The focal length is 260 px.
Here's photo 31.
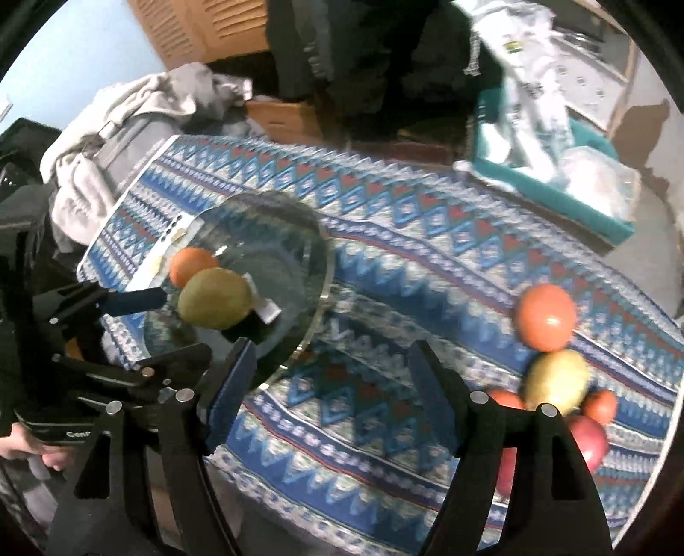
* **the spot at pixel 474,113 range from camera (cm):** 38.4
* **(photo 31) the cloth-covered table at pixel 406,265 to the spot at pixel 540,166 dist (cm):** 34.4
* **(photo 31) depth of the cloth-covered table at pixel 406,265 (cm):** 25.1
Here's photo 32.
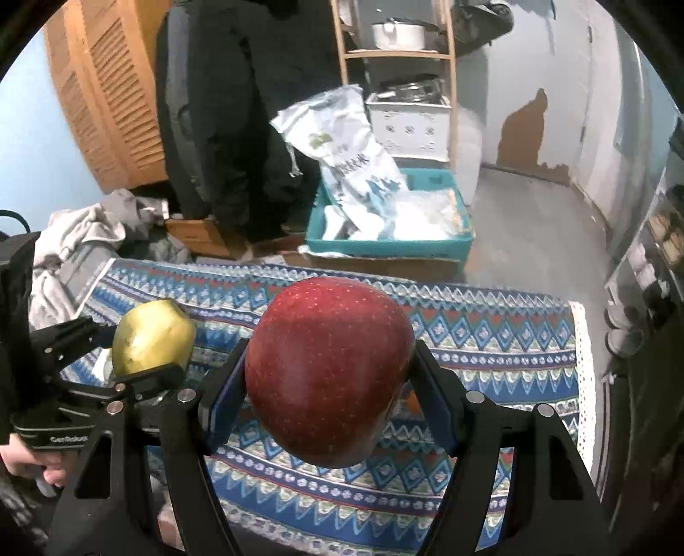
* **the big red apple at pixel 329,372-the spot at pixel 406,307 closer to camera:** big red apple at pixel 329,372
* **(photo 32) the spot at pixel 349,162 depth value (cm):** 55.1
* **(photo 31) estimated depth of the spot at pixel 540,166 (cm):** 31.8
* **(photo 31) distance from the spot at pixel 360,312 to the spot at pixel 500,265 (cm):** 16.2
